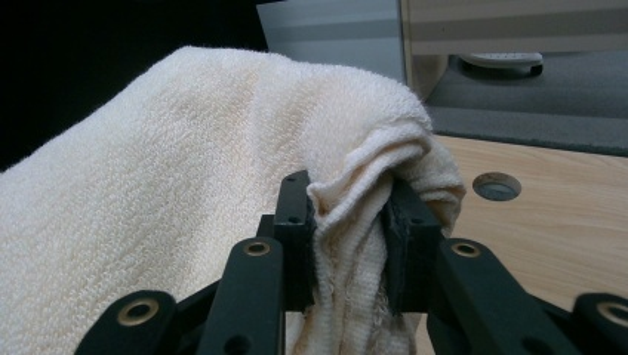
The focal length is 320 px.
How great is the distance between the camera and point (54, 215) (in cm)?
9.5

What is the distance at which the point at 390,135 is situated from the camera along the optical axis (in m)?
0.072

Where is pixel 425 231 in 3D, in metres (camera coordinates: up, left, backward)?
(-0.012, -0.024, -0.070)

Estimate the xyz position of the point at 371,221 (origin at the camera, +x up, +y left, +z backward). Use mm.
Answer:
(-11, -14, -79)

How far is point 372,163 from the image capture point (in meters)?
0.073

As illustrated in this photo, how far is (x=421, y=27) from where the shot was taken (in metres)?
1.272

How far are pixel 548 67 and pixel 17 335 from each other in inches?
80.18

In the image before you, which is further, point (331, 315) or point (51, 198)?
point (51, 198)

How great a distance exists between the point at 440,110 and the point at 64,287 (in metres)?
1.635

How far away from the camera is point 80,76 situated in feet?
2.883

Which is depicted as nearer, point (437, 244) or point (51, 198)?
point (437, 244)

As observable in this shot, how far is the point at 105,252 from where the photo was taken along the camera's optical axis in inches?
3.62

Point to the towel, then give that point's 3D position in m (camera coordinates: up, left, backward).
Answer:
[348, 222], at (-0.011, -0.009, -0.078)

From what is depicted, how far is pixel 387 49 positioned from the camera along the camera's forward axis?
54.46 inches

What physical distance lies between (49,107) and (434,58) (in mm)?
1582

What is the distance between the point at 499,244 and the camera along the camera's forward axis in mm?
309

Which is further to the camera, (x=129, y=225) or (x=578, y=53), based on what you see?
(x=578, y=53)

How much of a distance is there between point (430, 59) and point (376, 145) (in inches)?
66.97
